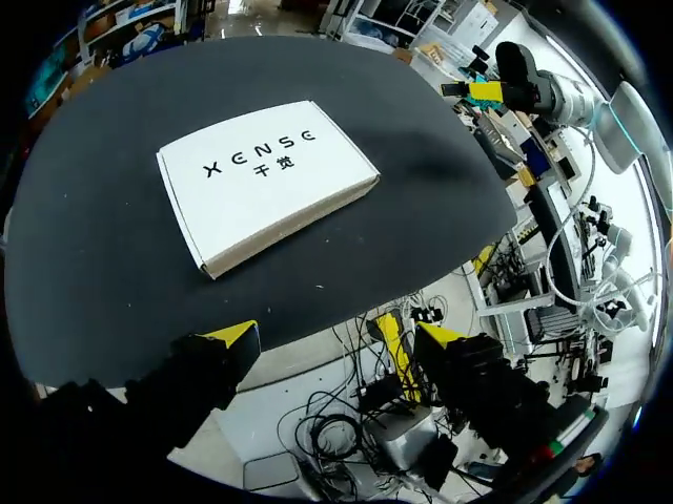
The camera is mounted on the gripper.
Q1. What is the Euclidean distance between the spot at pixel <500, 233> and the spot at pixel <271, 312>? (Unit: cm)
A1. 43.6 centimeters

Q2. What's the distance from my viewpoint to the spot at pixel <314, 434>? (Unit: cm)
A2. 64.9 centimeters.

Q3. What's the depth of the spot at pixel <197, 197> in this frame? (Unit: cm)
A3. It's about 15.4 centimeters away.

